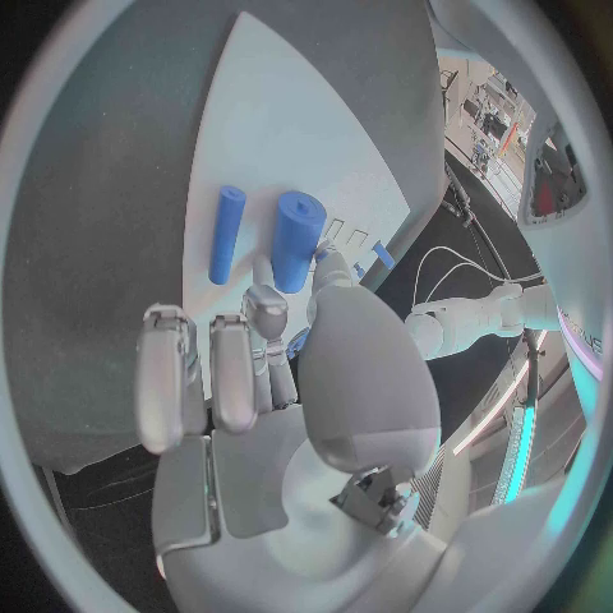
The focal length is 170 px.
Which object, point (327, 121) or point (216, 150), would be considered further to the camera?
point (327, 121)

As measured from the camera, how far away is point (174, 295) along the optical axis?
10.8 cm

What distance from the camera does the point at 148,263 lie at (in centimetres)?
7.9

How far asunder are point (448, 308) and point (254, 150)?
1.512 feet

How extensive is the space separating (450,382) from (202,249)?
1199 millimetres

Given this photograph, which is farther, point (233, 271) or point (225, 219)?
point (233, 271)

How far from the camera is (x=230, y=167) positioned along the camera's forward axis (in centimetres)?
7.7

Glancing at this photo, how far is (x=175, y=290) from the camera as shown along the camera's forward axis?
106 millimetres

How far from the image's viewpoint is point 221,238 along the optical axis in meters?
0.084

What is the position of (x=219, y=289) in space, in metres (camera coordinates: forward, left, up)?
(0.133, 0.067, 0.011)

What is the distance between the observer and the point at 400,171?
186 millimetres

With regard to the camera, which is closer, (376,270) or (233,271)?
(233,271)

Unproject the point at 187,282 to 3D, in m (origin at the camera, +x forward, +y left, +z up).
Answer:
(0.108, 0.081, 0.013)

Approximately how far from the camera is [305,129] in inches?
3.38

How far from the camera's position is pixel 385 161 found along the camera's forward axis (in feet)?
0.501

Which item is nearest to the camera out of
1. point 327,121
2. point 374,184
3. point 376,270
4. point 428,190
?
point 327,121

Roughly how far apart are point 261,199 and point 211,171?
0.038 m

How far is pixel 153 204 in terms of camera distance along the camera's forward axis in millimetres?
63

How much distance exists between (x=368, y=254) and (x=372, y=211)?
10.5cm

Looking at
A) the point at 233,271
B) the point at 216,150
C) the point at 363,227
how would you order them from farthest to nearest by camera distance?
the point at 363,227
the point at 233,271
the point at 216,150

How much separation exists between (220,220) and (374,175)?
0.544ft

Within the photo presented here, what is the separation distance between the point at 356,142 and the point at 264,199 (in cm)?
8.9

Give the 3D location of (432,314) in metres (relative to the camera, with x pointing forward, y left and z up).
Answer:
(0.341, -0.317, -0.018)
